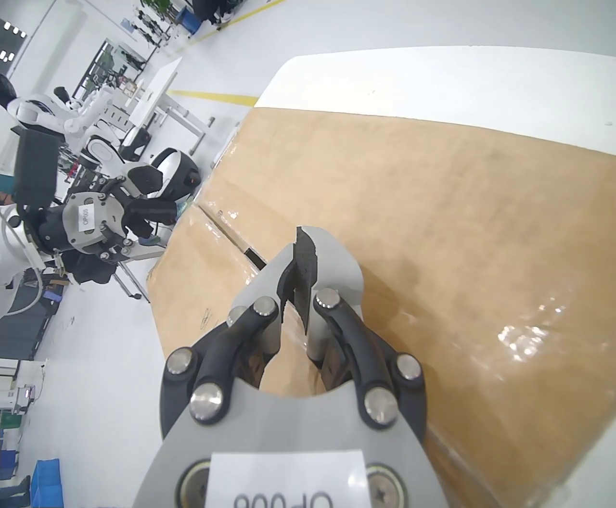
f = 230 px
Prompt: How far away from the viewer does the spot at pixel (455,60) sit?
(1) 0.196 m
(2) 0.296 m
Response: 2

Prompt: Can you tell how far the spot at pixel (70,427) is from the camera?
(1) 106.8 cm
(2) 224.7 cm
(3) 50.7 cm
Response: 2

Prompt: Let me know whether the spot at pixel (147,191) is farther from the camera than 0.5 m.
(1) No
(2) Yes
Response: 1

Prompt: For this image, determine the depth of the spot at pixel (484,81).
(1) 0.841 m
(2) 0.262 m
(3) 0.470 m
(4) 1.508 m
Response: 2

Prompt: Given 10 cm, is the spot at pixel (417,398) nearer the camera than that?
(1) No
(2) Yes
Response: 2

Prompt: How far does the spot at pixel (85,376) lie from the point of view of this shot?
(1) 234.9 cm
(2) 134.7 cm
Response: 1

